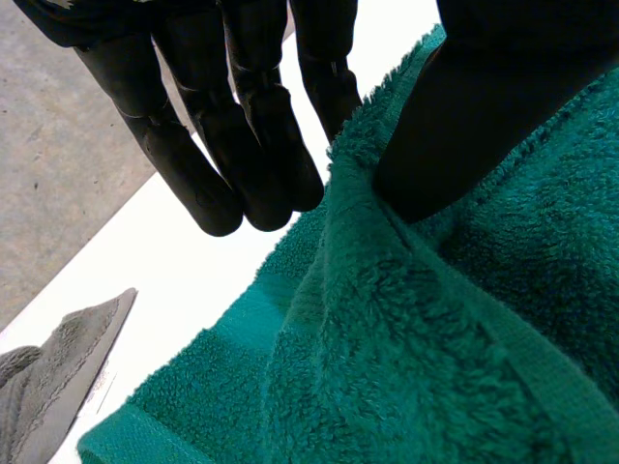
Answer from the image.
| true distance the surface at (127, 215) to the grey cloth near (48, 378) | 29.5 centimeters. |
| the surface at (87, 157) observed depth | 53.5 centimeters. |
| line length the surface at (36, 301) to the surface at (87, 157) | 21.6 centimeters. |
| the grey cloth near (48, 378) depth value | 26.3 centimeters. |
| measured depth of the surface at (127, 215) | 51.9 centimeters. |
